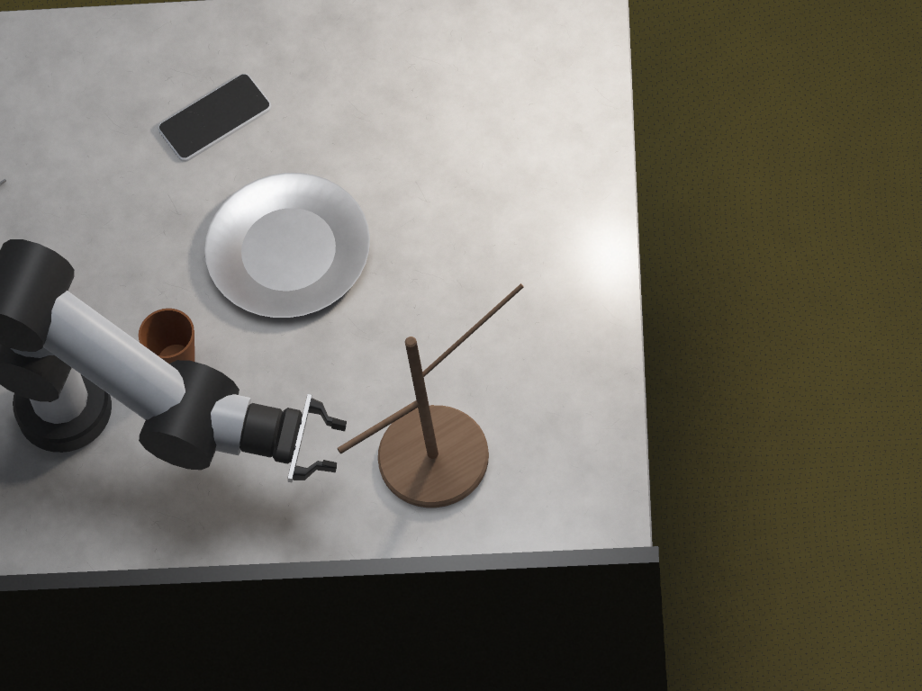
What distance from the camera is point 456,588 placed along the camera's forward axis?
3.943 m

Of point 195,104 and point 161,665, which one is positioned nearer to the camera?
point 161,665

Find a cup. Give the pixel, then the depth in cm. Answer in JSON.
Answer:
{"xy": [168, 335], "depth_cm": 439.0}

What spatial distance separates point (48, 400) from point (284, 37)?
0.684 meters

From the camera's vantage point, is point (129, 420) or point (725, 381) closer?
point (129, 420)

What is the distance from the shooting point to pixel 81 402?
4.325m

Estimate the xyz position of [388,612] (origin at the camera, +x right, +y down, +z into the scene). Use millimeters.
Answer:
(-86, 315, 4002)

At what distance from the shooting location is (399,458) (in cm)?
429.6

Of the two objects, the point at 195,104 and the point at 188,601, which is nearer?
the point at 188,601

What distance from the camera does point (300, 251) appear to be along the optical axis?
445.8 cm

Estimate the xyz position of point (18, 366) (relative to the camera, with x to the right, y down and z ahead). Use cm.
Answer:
(-54.4, 2.6, 416.2)

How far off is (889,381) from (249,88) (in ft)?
4.158

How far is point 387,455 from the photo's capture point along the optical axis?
429.9cm

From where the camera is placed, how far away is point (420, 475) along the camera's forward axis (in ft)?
14.051

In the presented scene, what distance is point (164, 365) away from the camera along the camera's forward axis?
4144 millimetres

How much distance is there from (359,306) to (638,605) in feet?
2.137

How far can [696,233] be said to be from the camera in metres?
5.452

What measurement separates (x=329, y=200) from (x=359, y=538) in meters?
0.488
